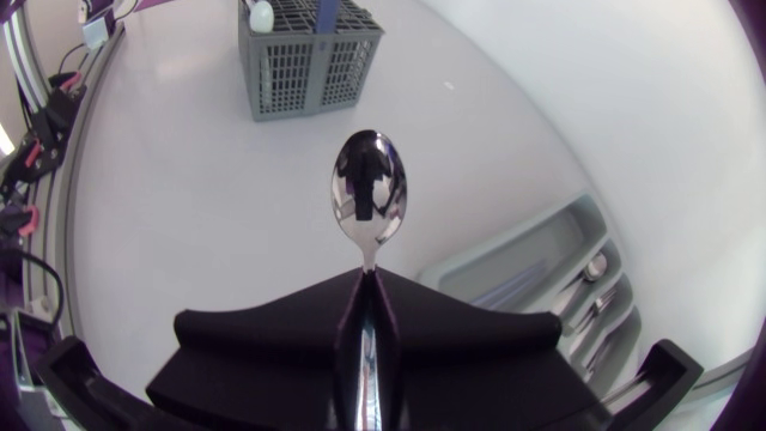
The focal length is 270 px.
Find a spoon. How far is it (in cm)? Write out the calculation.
Pixel: (368, 186)
Endpoints: (332, 201), (406, 201)
Span in the image = 406 - 332 = 74 px
Physical span ≈ 2.6 cm
Distance = focal length * physical span / span in the image = 270 * 2.6 / 74 = 9.5 cm
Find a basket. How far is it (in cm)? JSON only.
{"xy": [304, 66], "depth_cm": 25.8}
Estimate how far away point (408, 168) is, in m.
0.329
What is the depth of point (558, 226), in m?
0.356
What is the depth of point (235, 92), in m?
0.317
